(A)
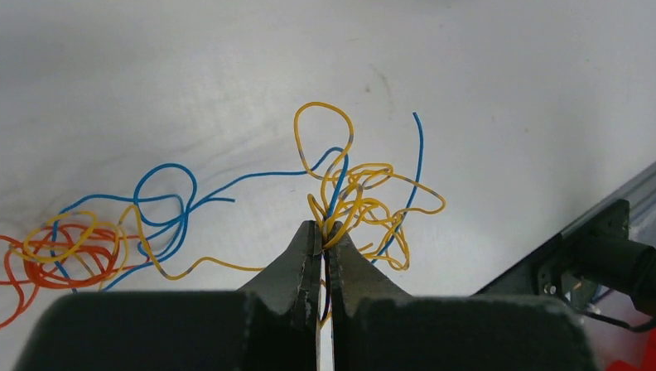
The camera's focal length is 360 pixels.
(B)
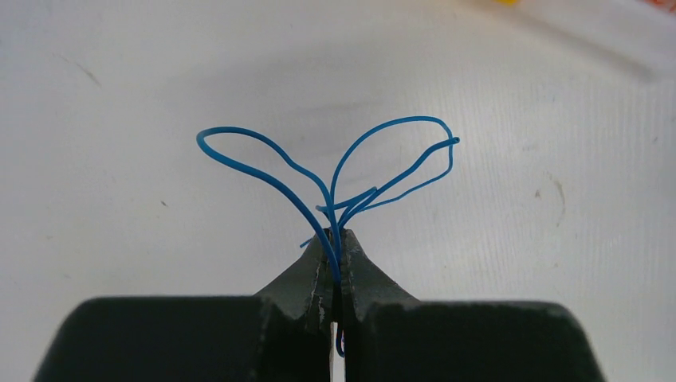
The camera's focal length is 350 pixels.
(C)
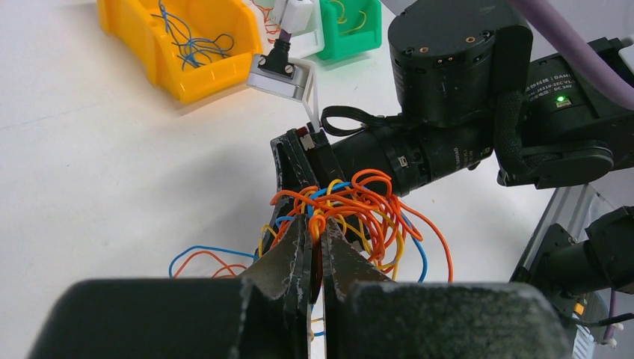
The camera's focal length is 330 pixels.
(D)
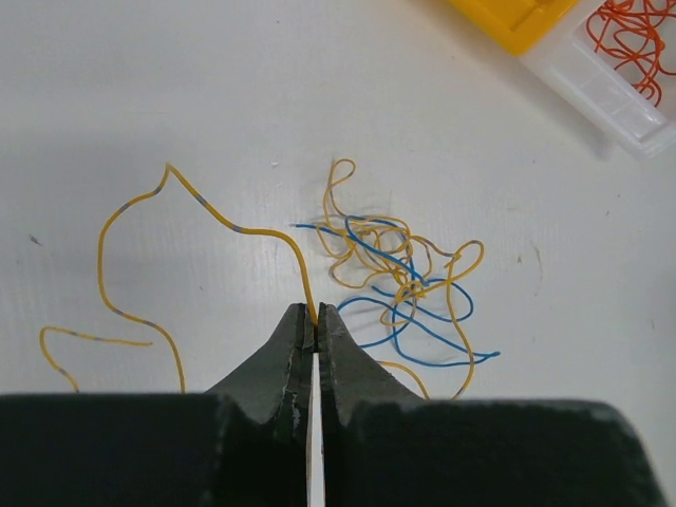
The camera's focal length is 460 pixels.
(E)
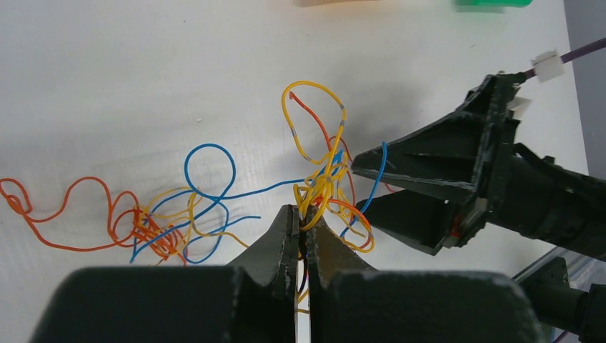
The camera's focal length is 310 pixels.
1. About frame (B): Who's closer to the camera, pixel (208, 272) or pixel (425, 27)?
pixel (425, 27)
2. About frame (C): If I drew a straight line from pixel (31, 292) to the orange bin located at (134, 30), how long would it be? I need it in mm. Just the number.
255
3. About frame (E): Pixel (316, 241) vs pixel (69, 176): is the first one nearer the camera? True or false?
True.
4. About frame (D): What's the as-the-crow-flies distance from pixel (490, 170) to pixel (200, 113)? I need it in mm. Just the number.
192
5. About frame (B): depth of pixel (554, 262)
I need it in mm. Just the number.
259
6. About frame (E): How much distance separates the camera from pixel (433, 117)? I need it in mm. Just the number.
382
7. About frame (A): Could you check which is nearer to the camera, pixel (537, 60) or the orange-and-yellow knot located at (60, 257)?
orange-and-yellow knot located at (60, 257)
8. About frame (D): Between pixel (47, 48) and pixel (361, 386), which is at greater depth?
pixel (47, 48)
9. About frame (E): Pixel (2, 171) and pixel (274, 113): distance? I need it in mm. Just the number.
197
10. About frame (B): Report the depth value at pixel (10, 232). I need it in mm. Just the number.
308
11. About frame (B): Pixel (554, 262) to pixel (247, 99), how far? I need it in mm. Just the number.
262
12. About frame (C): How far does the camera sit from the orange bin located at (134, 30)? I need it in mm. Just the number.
329
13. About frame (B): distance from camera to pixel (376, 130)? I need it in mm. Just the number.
253
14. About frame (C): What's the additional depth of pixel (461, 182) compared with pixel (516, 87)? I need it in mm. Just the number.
300
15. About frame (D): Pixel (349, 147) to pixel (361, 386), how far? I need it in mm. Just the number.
226
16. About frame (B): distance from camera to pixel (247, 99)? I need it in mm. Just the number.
258
